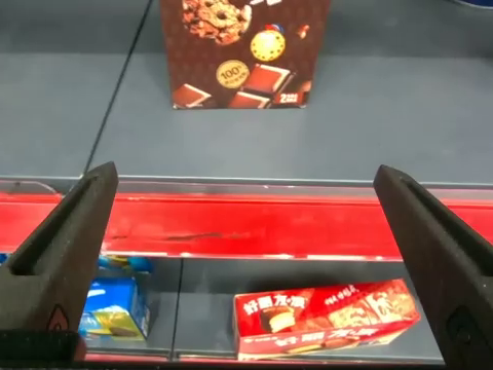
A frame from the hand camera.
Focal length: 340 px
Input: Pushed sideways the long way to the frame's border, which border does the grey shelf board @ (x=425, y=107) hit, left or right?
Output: Left
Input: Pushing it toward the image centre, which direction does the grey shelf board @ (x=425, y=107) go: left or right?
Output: Left
